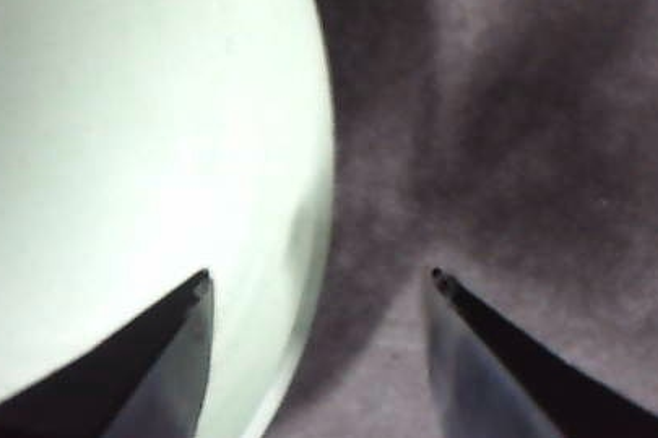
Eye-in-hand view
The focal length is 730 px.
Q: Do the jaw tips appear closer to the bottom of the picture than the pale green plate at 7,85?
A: yes
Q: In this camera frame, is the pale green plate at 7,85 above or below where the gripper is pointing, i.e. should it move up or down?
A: up
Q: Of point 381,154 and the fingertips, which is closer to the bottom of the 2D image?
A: the fingertips
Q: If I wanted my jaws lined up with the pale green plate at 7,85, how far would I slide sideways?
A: 7.8cm left
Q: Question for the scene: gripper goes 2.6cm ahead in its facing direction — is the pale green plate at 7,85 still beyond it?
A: yes
